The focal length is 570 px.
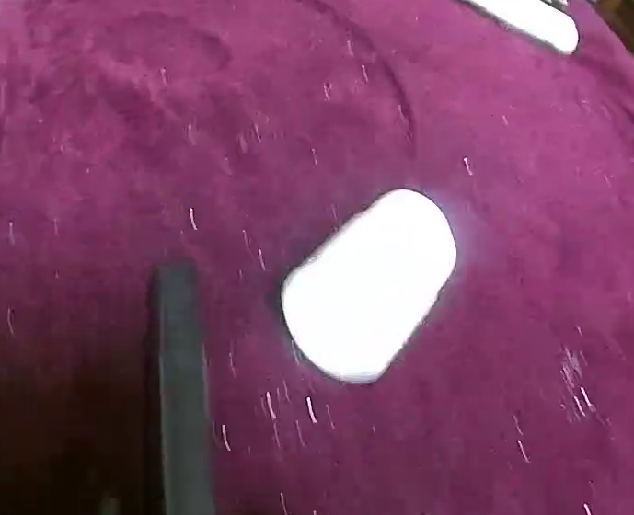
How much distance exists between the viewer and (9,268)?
152mm

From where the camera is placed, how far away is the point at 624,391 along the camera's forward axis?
0.222 meters

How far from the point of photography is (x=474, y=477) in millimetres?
169

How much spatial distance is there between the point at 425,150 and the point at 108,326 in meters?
0.164

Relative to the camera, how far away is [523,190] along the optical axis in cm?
26.8

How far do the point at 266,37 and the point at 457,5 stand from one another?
190 mm

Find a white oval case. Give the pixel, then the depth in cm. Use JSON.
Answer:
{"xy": [372, 283], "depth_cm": 15.8}

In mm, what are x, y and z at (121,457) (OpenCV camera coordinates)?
(-50, 51, 134)

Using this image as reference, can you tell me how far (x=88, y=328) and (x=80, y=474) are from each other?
0.043 m

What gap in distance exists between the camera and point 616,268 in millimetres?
268

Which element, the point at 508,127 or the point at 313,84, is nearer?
the point at 313,84

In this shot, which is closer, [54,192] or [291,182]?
[54,192]

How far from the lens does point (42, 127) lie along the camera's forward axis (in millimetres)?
188

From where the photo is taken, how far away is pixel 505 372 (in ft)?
0.651

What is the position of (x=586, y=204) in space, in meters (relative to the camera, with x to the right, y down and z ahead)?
(0.148, -0.036, 0.289)

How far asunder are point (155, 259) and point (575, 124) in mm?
294

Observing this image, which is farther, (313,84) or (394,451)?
(313,84)

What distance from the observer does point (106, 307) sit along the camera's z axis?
15.6cm
